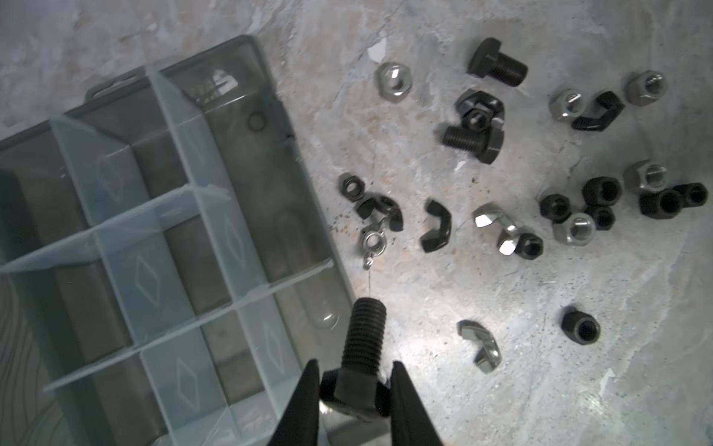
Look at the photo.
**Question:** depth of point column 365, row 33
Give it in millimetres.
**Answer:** Point column 365, row 33 sits 209 millimetres from the camera.

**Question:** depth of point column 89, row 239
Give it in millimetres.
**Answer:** Point column 89, row 239 sits 157 millimetres from the camera.

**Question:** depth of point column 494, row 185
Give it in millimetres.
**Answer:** Point column 494, row 185 sits 207 millimetres from the camera.

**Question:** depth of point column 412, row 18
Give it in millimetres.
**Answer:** Point column 412, row 18 sits 210 millimetres from the camera.

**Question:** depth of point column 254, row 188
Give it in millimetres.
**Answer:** Point column 254, row 188 sits 205 millimetres from the camera.

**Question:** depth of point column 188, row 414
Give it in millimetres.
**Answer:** Point column 188, row 414 sits 163 millimetres from the camera.

